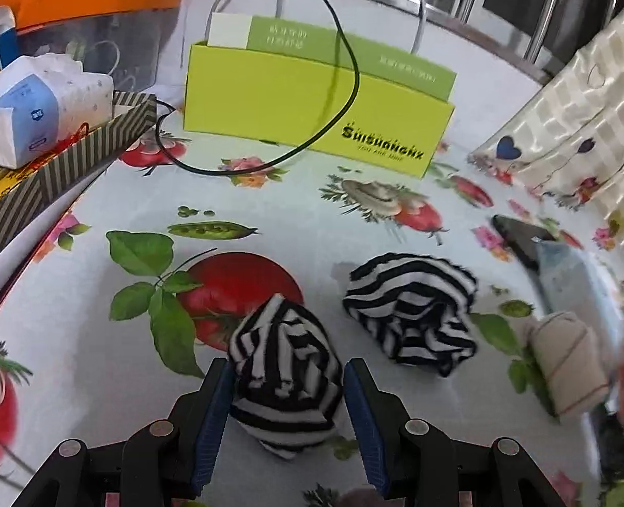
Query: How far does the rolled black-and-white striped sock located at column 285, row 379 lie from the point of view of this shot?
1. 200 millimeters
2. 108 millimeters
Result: 2
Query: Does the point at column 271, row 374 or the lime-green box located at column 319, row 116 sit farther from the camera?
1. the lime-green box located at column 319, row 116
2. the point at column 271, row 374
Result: 1
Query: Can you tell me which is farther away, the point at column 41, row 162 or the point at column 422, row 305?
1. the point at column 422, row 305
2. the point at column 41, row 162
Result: 2
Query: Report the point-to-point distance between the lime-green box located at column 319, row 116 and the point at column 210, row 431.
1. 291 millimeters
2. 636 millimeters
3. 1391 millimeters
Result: 1
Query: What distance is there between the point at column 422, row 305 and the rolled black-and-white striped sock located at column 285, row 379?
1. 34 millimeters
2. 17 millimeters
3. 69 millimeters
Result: 3
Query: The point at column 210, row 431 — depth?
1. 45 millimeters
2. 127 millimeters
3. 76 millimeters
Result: 3
